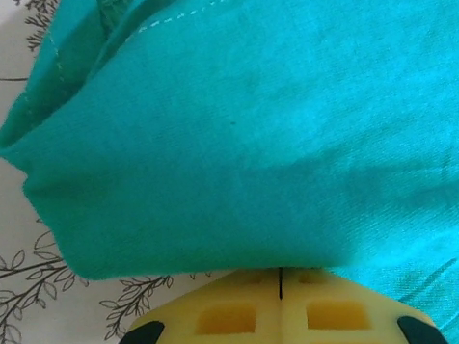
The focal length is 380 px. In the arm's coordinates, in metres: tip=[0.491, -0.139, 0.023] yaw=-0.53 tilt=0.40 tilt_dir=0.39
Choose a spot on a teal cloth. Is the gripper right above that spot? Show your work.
Teal cloth: pixel (280, 87)
Going straight down, the gripper lands at: (279, 275)
Gap right in the image ~ -0.001 m
Gap up in the image ~ 0.047 m
Image right, in the arm's axes = (cos(yaw), sin(yaw)) = (cos(-0.53), sin(-0.53)) = (0.863, -0.506)
Image up, in the arm's axes = (-sin(yaw), cos(yaw)) = (0.506, 0.863)
Move = gap right * image right + gap up * image up = -0.001 * (0.863, -0.506) + 0.047 * (0.506, 0.863) = (0.023, 0.041) m
Target = tip + move = (0.491, -0.139) + (0.023, 0.041) = (0.514, -0.098) m
Distance to move = sqrt(0.023**2 + 0.041**2) = 0.047 m
Lined up (within 0.02 m)? 0.047 >= 0.02, so no
